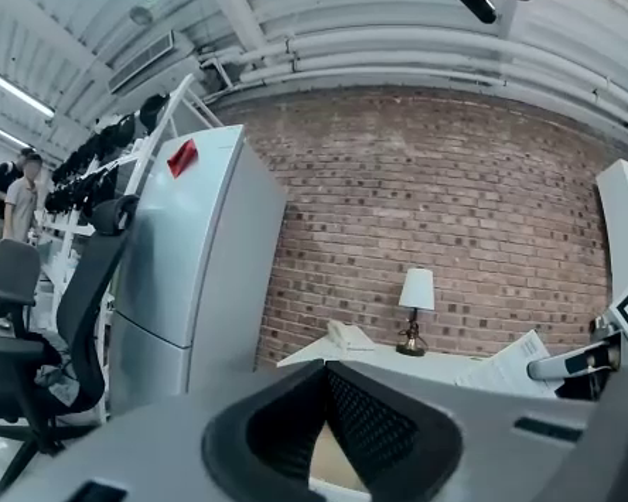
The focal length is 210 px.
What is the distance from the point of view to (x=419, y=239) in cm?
104.2

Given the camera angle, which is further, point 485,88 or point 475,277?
point 485,88

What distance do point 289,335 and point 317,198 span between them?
0.81 metres

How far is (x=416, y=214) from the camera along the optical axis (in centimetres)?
107.6

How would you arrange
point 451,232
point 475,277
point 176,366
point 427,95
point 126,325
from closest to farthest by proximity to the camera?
point 176,366 < point 126,325 < point 475,277 < point 451,232 < point 427,95

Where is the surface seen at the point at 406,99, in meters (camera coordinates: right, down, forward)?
(0.649, -1.084, 1.266)

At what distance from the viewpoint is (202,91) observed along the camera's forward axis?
1.62m

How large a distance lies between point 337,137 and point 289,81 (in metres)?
0.88

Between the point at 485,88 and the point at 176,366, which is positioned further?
the point at 485,88

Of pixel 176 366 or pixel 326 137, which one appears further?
pixel 326 137

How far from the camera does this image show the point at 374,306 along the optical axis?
103.0 centimetres

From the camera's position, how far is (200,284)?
2.160ft

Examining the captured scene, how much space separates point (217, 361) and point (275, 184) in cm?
87.0

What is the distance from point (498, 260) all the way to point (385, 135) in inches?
39.45

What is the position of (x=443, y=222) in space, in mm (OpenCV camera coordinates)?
(688, -155, 1026)

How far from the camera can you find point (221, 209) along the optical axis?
0.73m

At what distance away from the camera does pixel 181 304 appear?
2.036ft

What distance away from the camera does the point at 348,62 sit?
1191 mm

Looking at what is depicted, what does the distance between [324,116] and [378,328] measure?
4.732 feet

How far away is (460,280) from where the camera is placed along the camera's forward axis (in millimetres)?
938

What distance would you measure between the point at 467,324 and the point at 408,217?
63.6 centimetres

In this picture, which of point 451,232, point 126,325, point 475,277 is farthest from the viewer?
point 451,232

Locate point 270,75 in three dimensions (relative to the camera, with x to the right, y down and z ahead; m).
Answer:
(-0.337, -1.352, 1.370)
